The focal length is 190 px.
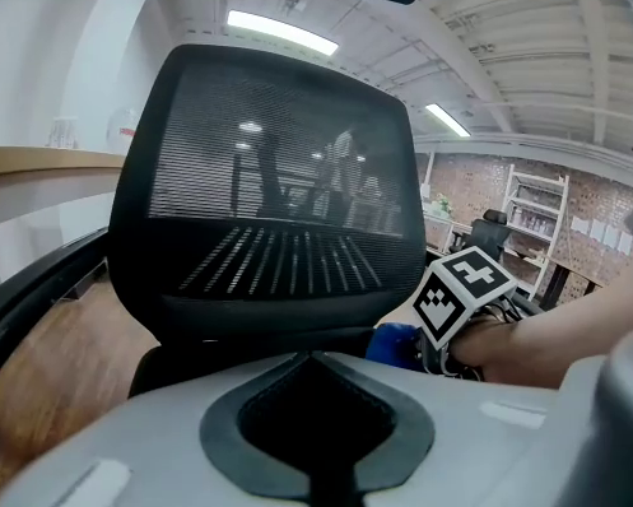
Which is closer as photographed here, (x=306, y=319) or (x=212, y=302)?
(x=212, y=302)

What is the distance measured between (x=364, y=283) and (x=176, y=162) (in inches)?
13.25

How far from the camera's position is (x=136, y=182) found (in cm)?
16.9

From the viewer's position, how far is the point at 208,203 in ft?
0.711

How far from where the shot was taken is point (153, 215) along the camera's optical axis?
7.10 inches

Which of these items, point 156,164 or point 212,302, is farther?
point 212,302

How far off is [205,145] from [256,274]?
190 mm

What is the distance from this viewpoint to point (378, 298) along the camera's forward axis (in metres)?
0.352

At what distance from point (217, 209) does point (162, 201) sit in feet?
0.223

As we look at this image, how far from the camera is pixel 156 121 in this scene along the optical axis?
0.179 metres

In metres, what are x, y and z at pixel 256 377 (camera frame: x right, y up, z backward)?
(-0.027, -0.056, -0.075)

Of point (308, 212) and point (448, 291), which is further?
point (308, 212)

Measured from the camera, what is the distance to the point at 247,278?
0.258m

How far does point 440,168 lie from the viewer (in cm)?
407.8

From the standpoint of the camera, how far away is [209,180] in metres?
0.217

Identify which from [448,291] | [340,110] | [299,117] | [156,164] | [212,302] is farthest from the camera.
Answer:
[340,110]

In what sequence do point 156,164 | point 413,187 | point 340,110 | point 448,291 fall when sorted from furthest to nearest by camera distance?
point 413,187 > point 340,110 > point 156,164 > point 448,291

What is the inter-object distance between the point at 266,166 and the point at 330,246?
152 millimetres

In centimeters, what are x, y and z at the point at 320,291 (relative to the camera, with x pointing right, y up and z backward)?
(0.7, -6.2, -31.3)

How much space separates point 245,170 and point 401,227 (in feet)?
0.893

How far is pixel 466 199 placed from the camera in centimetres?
358.2

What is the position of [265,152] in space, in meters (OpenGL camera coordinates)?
(-0.071, 0.145, -0.252)

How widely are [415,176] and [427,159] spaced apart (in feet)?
17.134
